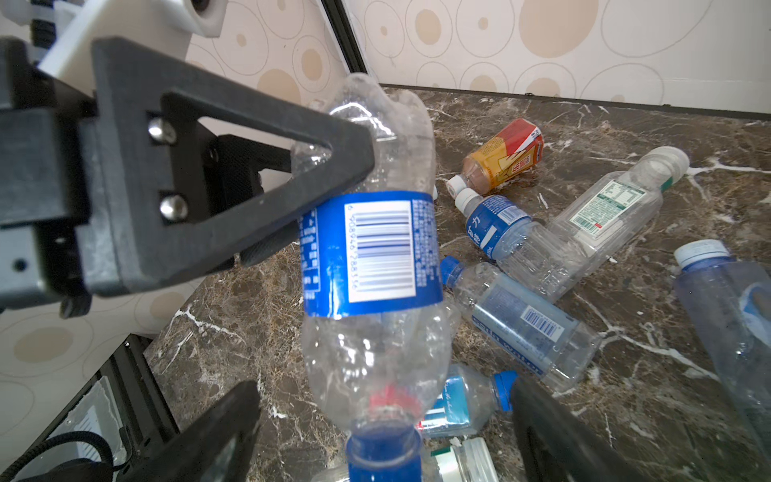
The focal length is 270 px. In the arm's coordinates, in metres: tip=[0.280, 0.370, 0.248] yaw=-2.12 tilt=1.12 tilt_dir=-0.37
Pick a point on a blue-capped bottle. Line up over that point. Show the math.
Blue-capped bottle: pixel (381, 323)
Where the gripper would land: (382, 392)
Offset right in the image ~ 0.006 m
Offset up in the image ~ 0.018 m
Image right, in the arm's axes = (cos(yaw), sin(yaw)) = (cos(-2.12), sin(-2.12)) = (-0.522, -0.853)
Image up, in the arm's axes = (-sin(yaw), cos(yaw)) = (0.853, -0.522)
Move = offset right * image right + offset up * image up = 0.006 * (-0.522, -0.853) + 0.018 * (0.853, -0.522) = (0.012, -0.015) m
Target = tip + move = (0.280, 0.370) + (0.012, -0.015) = (0.292, 0.355) m
Length of the move = sqrt(0.012**2 + (-0.015)**2) = 0.019 m
Already lined up (within 0.02 m)? 0.019 < 0.02, so yes
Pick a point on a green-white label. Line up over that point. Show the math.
Green-white label: pixel (614, 199)
Where the gripper would land: (382, 392)
Offset right in the image ~ 0.190 m
Offset up in the image ~ 0.176 m
Image right, in the arm's axes = (cos(yaw), sin(yaw)) = (cos(-2.12), sin(-2.12)) = (-0.522, -0.853)
Image up, in the arm's axes = (-sin(yaw), cos(yaw)) = (0.853, -0.522)
Move = offset right * image right + offset up * image up = 0.190 * (-0.522, -0.853) + 0.176 * (0.853, -0.522) = (0.051, -0.254) m
Target = tip + move = (0.280, 0.370) + (0.051, -0.254) = (0.331, 0.116) m
Length of the move = sqrt(0.051**2 + (-0.254)**2) = 0.259 m
Already lined up (within 0.02 m)? 0.259 >= 0.02, so no
